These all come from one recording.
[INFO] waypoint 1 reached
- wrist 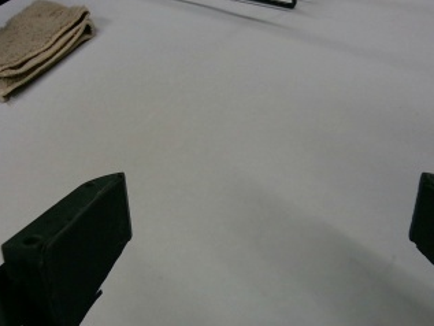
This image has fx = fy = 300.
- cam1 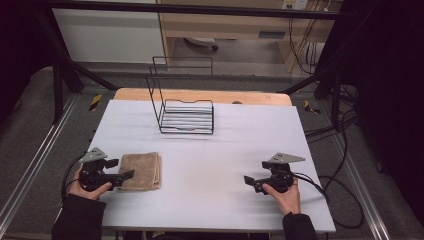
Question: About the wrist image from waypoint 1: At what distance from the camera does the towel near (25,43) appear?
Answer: About 0.329 m

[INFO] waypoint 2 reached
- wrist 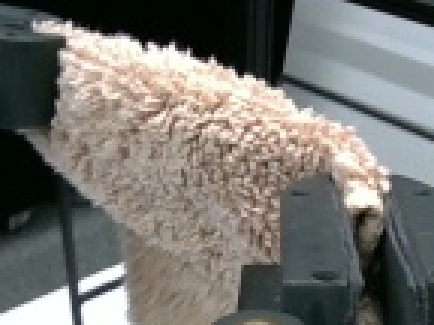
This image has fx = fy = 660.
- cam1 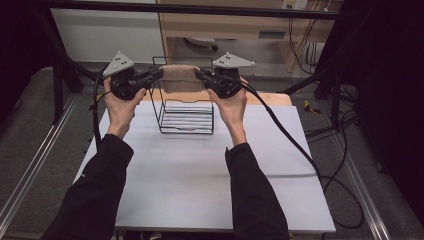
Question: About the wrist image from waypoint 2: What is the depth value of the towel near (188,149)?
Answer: About 0.147 m

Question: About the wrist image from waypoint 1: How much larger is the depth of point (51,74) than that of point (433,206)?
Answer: About 0.229 m

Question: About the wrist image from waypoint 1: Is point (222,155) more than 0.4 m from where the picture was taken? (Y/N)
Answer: N

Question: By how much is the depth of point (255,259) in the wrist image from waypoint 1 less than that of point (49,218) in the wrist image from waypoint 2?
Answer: 1.731 m

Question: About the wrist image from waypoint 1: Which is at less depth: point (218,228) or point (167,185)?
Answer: Point (218,228)

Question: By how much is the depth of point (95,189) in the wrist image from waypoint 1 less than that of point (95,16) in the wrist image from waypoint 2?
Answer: 1.348 m

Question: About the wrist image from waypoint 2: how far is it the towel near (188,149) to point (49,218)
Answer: About 1.786 m

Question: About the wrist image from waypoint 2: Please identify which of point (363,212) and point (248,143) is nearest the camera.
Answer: Point (363,212)

